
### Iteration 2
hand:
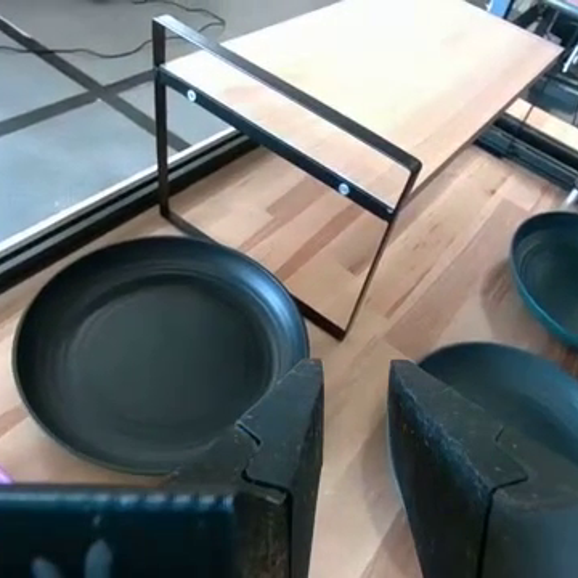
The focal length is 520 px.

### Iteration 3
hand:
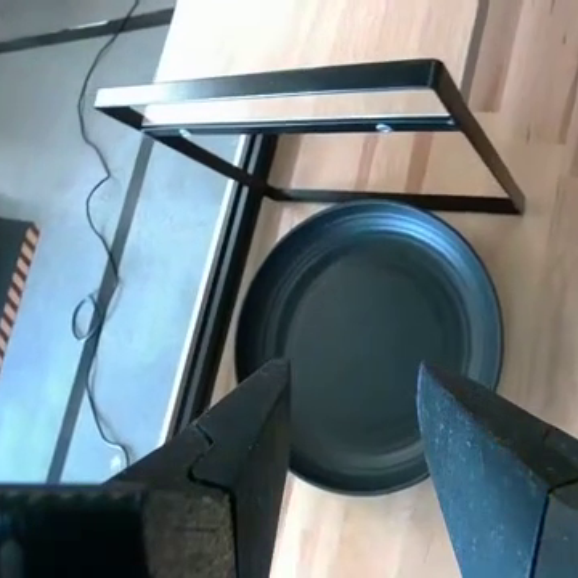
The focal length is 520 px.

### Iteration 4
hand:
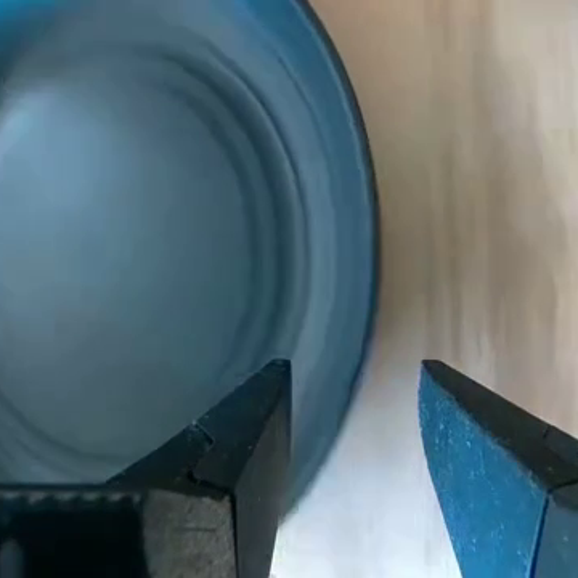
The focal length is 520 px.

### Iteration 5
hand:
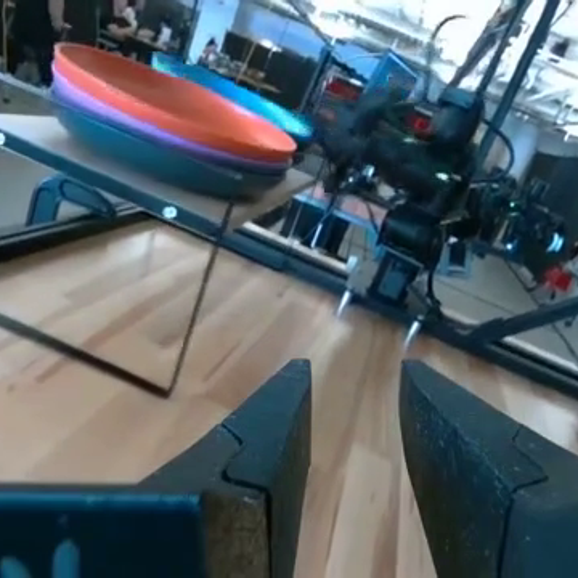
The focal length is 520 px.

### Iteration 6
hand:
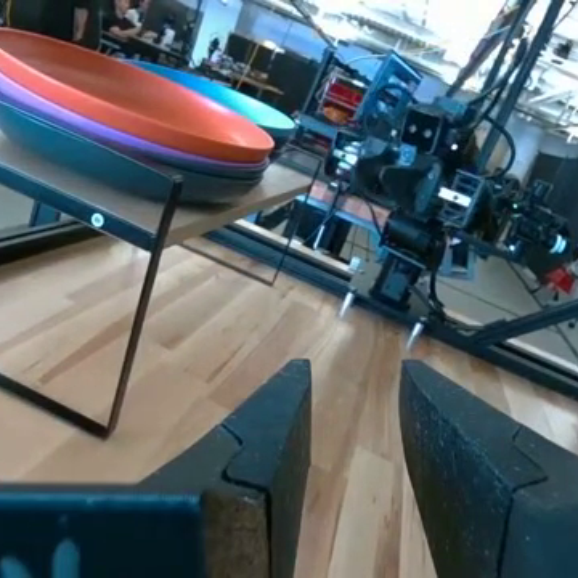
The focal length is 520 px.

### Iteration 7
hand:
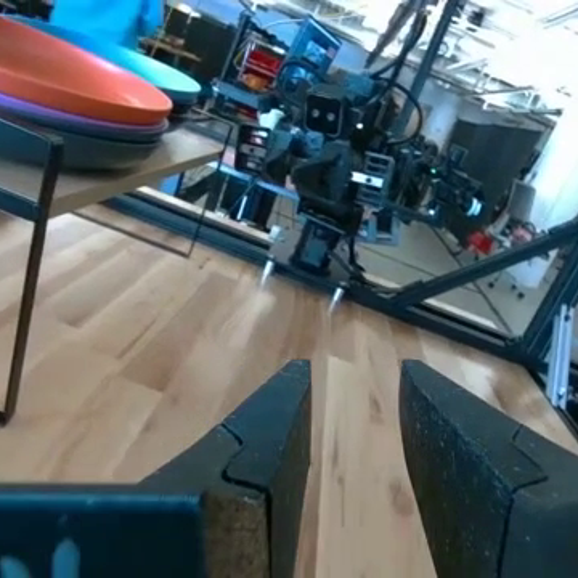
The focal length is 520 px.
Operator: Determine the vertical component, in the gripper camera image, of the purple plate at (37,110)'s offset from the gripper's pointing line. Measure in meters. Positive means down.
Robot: -0.053
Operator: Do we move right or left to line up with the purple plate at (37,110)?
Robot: left
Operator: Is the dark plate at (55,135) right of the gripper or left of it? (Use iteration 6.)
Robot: left
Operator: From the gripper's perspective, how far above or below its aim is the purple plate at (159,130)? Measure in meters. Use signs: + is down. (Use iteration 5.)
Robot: -0.040
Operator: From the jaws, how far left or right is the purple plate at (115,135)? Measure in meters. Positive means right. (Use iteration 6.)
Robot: -0.138
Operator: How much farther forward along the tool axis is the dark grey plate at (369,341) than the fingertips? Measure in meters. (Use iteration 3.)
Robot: 0.237
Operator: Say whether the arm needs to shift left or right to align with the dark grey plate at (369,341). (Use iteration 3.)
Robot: right
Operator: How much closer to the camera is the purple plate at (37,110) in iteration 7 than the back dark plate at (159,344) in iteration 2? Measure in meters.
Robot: 0.078
